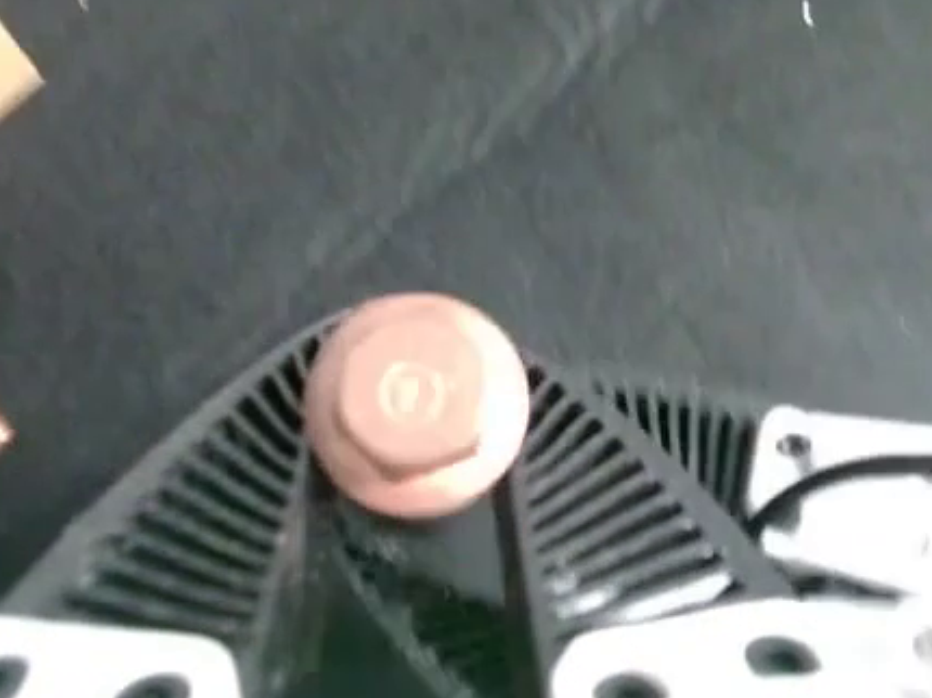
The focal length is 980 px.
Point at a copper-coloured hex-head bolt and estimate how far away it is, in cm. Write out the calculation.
Position in the image: (415, 384)
Edges: (418, 293), (418, 516)
Span in the image = 516 − 293 = 223 px
Actual span ≈ 2.4 cm
Depth = focal length × actual span / span in the image = 980 × 2.4 / 223 = 10.5 cm
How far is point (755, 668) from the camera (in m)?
0.076
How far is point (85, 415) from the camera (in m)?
0.265
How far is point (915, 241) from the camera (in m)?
0.295
